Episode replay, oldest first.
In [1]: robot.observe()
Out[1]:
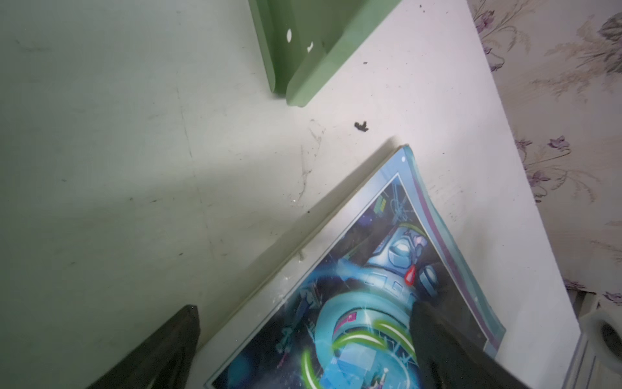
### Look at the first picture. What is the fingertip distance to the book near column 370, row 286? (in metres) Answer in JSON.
{"answer_m": 0.069}

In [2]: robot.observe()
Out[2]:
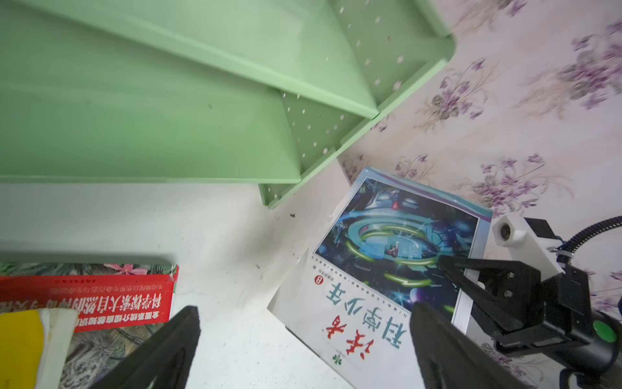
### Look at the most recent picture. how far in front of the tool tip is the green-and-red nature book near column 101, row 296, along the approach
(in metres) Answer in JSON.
{"answer_m": 0.101}

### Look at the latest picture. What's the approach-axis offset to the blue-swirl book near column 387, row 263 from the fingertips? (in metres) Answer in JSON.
{"answer_m": 0.140}

